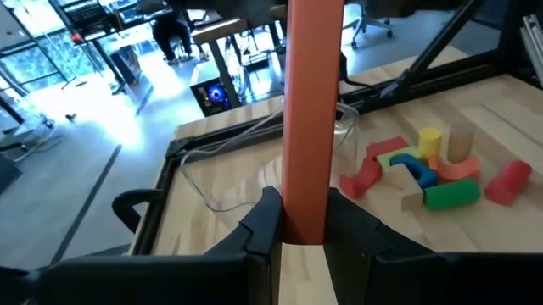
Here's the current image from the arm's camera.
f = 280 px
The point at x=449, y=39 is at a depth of 22 inches.
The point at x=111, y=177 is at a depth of 88 inches.
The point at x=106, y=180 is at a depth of 87 inches.
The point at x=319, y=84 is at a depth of 3 inches.
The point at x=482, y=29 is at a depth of 103 inches.
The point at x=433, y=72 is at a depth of 23 inches.
